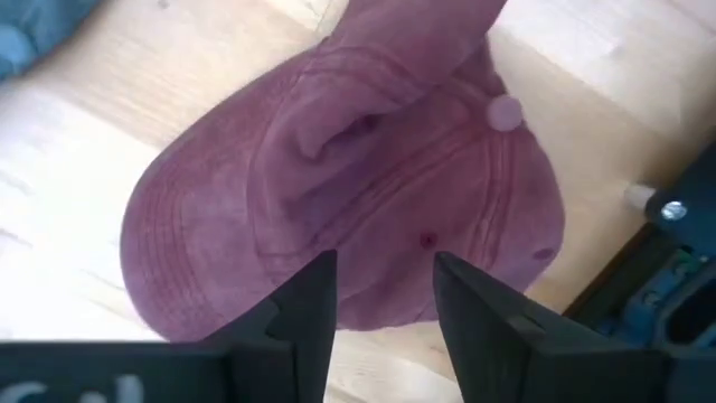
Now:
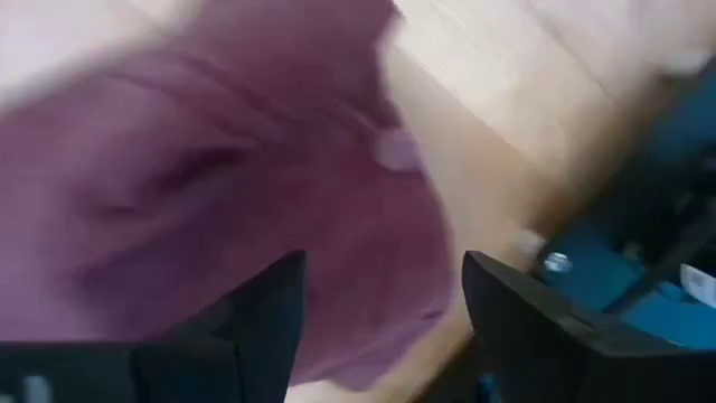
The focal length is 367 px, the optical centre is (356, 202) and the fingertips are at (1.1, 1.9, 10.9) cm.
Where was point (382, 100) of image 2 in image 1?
[491, 73]
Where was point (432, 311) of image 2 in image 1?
[542, 250]
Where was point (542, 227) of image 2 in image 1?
[653, 180]
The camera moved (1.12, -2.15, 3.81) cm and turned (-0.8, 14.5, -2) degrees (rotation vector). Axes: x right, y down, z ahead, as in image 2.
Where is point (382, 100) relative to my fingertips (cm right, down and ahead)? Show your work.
Match in image 1: (491, 73)
Lens distortion: small
With the camera's turn undone = (491, 73) rotated by (0.8, -14.5, 2) degrees = (397, 78)
Disparity in y = 78 − 100 = -22 px
Pixels from centre = 78 − 202 = -124 px
Depth = (focal length × move down − pixels from centre × move ahead) ÷ disparity = (367 × (-2.15) − (-124) × 3.81) ÷ (-22) = (-789.05 − (-472.44)) ÷ (-22) = -316.61 ÷ (-22) = 14.4 cm
Right of the camera = (x − centre x) × depth ÷ focal length = (382 − 356) × 14.4 ÷ 367 = 1.0 cm
Down from the camera = (y − centre y) × depth ÷ focal length = (100 − 202) × 14.4 ÷ 367 = -4.0 cm
From the fingertips = (right, down, depth) − fingertips = (1.0, -4.0, 14.4) − (1.1, 1.9, 10.9) = (-0.1, -5.9, 3.5) cm
Between the fingers? no
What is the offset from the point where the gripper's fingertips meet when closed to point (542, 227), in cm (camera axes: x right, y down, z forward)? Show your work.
Match in image 1: (653, 180)
Lens distortion: small
With the camera's turn undone = (653, 180) rotated by (0.8, -14.5, 2) degrees = (524, 186)
Disparity in y = 186 − 227 = -41 px
Pixels from centre = 186 − 202 = -16 px
Depth = (focal length × move down − pixels from centre × move ahead) ÷ disparity = (367 × (-2.15) − (-16) × 3.81) ÷ (-41) = (-789.05 − (-60.96)) ÷ (-41) = -728.09 ÷ (-41) = 17.8 cm
Right of the camera = (x − centre x) × depth ÷ focal length = (542 − 356) × 17.8 ÷ 367 = 9.0 cm
Down from the camera = (y − centre y) × depth ÷ focal length = (227 − 202) × 17.8 ÷ 367 = 1.2 cm
From the fingertips = (right, down, depth) − fingertips = (9.0, 1.2, 17.8) − (1.1, 1.9, 10.9) = (7.9, -0.7, 6.9) cm
Between the fingers? no
